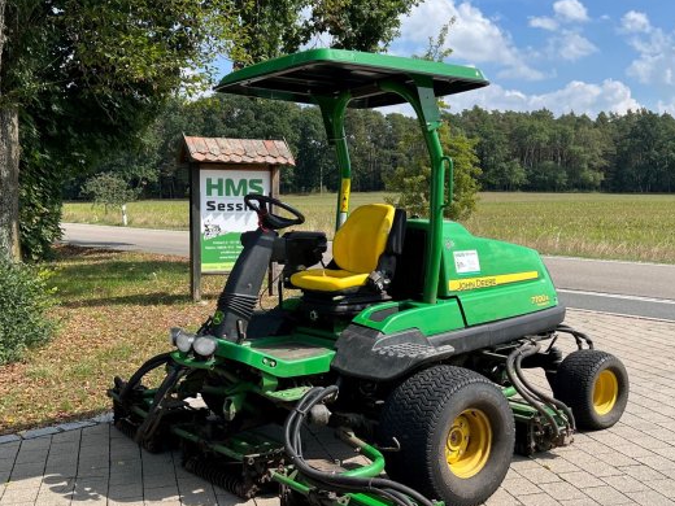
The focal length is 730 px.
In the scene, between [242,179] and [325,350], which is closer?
[325,350]

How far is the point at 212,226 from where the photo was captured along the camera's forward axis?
10.0m

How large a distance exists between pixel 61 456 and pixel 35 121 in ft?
31.5

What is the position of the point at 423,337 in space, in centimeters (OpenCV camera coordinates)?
(47, 47, 403)

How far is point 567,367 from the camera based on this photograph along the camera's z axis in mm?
4957

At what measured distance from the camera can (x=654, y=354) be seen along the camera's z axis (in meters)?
7.40

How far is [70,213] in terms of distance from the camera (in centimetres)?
4274

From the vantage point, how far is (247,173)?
10101 millimetres

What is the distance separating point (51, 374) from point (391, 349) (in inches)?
146

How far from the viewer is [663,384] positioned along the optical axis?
627 cm

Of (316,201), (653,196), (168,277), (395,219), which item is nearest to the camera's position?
(395,219)

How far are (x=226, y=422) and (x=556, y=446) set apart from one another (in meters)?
2.09

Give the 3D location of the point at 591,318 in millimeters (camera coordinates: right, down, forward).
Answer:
(3244, 841, 9442)

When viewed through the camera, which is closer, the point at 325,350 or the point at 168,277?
the point at 325,350

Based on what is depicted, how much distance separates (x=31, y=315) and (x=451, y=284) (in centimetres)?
443

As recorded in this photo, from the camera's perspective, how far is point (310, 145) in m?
49.3

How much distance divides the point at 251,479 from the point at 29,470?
146 centimetres

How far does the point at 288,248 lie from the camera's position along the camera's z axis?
451 cm

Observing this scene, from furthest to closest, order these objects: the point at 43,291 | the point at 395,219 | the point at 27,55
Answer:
the point at 27,55, the point at 43,291, the point at 395,219

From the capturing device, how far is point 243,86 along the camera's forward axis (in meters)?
4.50

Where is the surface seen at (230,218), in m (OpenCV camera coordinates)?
(-1.51, -0.48, 10.15)

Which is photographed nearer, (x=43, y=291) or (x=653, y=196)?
(x=43, y=291)

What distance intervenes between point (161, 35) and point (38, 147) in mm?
4635
